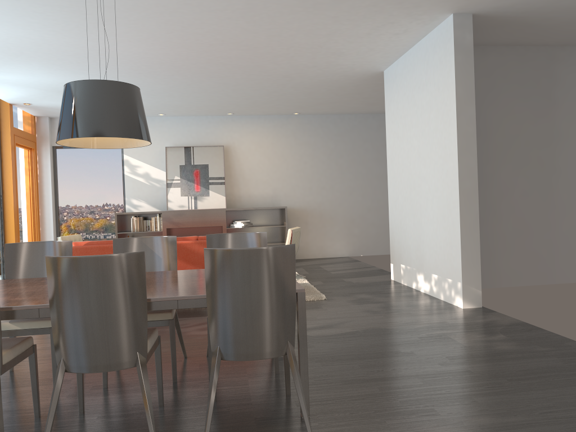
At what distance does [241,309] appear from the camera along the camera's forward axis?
8.17ft

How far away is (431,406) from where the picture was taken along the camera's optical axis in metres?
2.82

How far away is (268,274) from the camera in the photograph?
2.48m

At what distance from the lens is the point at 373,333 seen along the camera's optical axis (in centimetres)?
444

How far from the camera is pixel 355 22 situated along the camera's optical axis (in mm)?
5452

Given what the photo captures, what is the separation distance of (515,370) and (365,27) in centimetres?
393

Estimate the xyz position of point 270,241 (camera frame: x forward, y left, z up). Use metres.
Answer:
(10.66, 0.37, -0.63)

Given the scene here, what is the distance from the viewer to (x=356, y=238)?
36.3 ft

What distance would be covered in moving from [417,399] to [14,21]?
5.13 meters

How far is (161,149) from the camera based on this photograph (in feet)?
34.4

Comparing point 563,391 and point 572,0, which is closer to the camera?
point 563,391

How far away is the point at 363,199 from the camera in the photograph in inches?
436

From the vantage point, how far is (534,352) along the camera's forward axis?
147 inches

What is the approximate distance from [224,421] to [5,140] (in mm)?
7913

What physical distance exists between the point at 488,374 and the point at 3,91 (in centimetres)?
798

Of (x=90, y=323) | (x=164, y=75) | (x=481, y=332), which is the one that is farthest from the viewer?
(x=164, y=75)

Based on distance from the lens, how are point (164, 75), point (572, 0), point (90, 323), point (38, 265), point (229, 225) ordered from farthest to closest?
1. point (229, 225)
2. point (164, 75)
3. point (572, 0)
4. point (38, 265)
5. point (90, 323)

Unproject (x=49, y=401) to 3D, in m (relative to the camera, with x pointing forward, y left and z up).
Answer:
(3.12, 1.49, -1.19)

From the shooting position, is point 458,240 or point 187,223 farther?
point 187,223

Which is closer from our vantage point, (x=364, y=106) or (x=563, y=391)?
(x=563, y=391)

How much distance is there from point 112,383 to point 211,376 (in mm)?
1211

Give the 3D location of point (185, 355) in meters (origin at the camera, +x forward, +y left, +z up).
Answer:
(3.92, 0.80, -1.13)

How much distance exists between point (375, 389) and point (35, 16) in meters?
4.71
